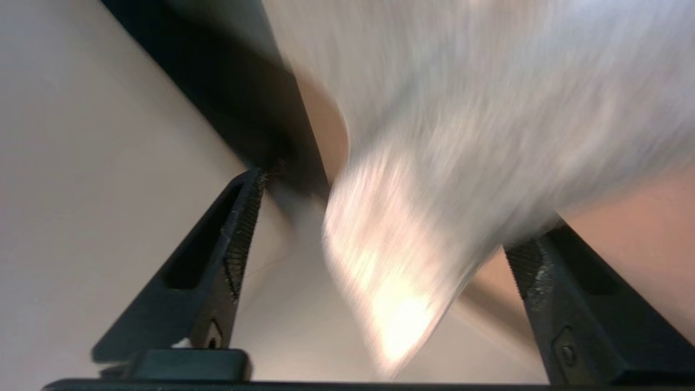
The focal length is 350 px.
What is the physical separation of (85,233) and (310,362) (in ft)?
1.69

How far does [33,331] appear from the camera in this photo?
1.107 feet

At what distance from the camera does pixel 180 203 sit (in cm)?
40.7

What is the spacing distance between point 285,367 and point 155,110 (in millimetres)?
577

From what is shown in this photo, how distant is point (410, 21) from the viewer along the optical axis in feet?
0.84

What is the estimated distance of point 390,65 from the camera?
0.30 metres

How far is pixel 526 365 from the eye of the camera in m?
0.68

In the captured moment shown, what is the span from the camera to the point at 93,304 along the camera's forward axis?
38.1cm

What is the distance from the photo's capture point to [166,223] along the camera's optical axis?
408 mm

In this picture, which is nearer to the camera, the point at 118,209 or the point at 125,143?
the point at 125,143

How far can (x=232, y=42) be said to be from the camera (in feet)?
1.55

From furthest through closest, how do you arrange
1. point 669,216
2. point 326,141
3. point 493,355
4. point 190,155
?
point 493,355 → point 326,141 → point 190,155 → point 669,216

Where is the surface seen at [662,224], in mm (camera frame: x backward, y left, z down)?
(-275, -248, 19)

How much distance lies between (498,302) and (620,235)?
43.0 centimetres

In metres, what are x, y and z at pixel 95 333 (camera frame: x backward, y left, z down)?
(-0.411, 0.299, 0.158)

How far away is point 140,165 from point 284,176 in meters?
0.51

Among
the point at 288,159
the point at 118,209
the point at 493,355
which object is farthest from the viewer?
the point at 288,159

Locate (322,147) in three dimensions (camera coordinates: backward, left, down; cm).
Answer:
(-66.2, 5.0, -9.7)

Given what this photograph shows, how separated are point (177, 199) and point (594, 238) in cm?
44.7

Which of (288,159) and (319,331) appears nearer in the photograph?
(319,331)

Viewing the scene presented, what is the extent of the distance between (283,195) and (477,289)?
1.555ft

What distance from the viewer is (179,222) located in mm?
426
